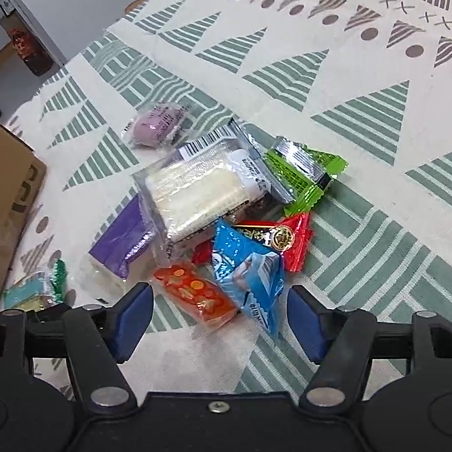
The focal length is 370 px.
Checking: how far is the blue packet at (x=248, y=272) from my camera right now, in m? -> 0.168 m
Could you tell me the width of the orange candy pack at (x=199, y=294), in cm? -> 2.1 cm
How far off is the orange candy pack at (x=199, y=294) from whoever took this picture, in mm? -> 194 mm
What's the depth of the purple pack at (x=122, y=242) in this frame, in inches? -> 8.9 in
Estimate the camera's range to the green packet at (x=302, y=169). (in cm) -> 20.4 cm
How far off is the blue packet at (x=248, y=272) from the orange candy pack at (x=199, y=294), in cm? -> 3.9 cm
